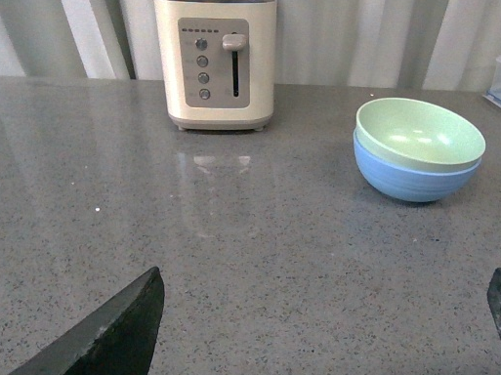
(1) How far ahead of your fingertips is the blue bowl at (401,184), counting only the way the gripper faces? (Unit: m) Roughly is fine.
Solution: Roughly 0.27 meters.
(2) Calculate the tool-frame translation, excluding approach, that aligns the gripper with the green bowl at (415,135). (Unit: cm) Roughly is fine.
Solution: Move 15 centimeters to the right and 10 centimeters down.
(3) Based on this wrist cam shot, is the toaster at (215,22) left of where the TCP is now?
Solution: yep
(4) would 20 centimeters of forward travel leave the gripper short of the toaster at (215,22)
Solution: yep
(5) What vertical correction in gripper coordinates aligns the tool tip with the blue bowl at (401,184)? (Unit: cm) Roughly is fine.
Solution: The TCP, moving up or down in the gripper's frame to center on the blue bowl at (401,184), needs to go 11 centimeters down.
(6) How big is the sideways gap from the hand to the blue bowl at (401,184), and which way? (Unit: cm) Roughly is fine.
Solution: Looks like 11 centimeters to the right.
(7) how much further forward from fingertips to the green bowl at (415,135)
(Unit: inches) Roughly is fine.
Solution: 15 inches ahead.
